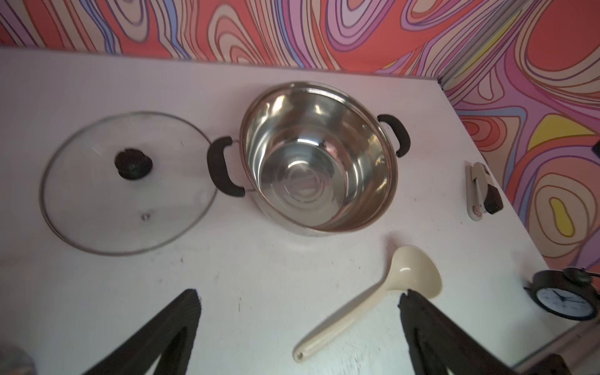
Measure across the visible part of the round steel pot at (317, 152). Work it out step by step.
Actual span ≈ 25.7 cm
Edges: (241, 125), (392, 197)
Span in pixels = sqrt((392 - 241)^2 + (197 - 125)^2) = 167 px
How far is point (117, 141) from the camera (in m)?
0.364
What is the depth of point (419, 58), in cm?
68.2
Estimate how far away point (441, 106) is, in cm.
68.1
